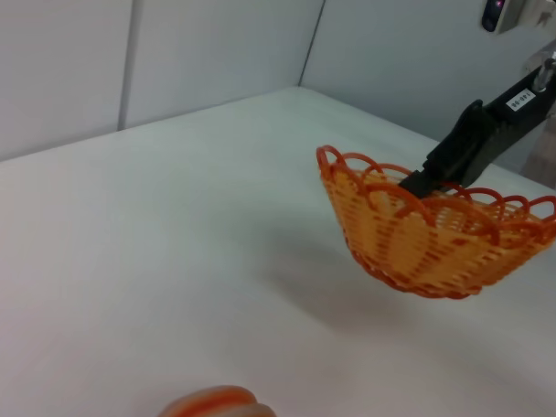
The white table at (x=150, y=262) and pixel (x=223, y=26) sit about 35 cm from each other.
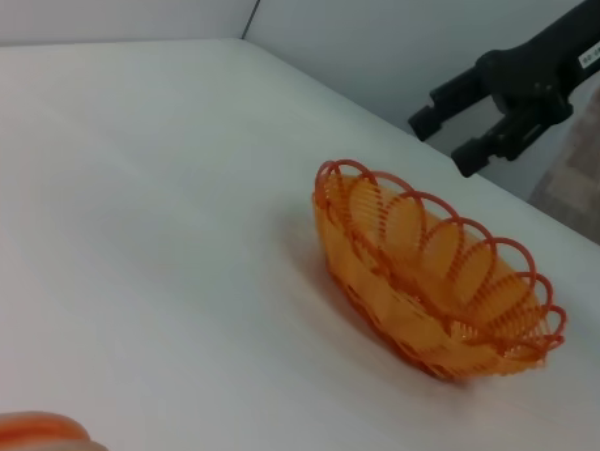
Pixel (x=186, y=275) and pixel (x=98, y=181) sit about 9 cm from each other.
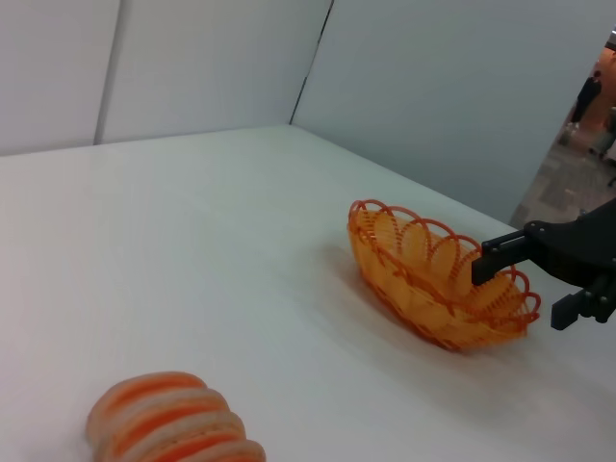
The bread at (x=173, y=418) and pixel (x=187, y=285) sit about 17 cm from each other.
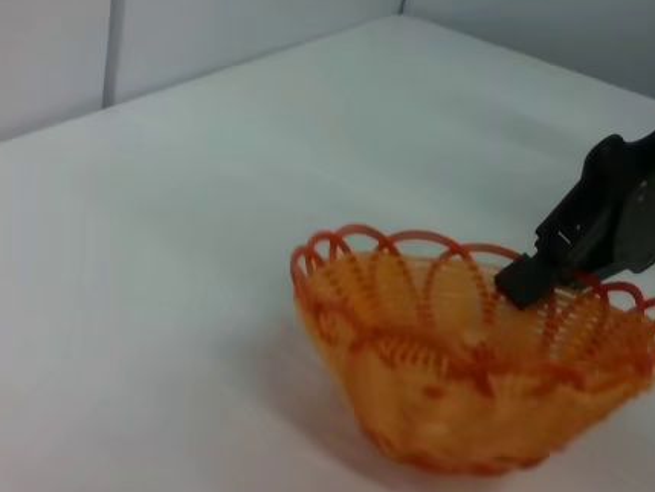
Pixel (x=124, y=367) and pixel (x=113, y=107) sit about 24 cm from each other.
